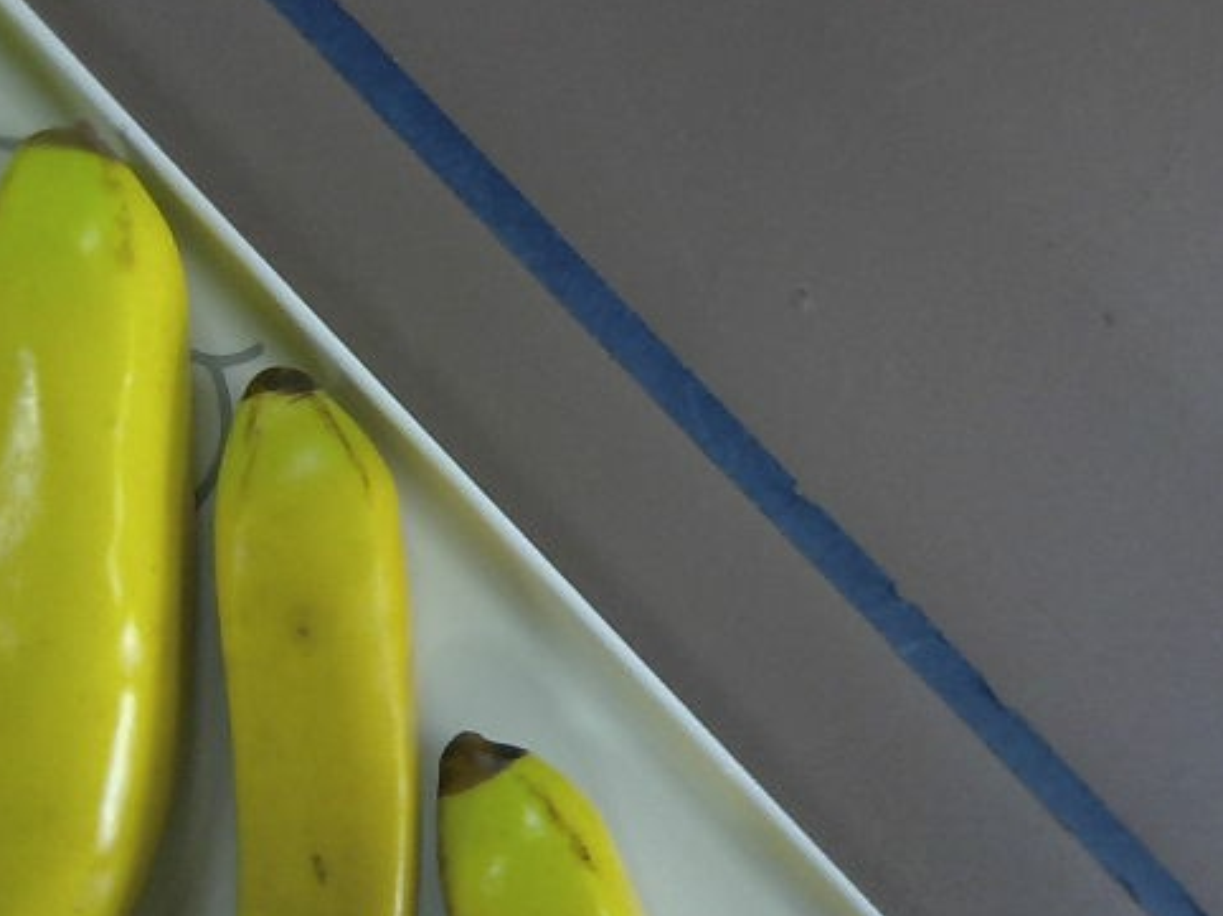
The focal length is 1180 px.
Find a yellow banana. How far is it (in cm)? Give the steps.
Pixel: (310, 544)
Opposite edges: (227, 670), (409, 660)
Apparent span = sqrt((409 - 227)**2 + (670 - 660)**2) = 182 px
True span ~ 3.1 cm
Depth = focal length * true span / apparent span = 1180 * 3.1 / 182 = 20.1 cm
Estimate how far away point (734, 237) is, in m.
0.248
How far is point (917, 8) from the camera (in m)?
0.256
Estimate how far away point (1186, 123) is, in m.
0.268
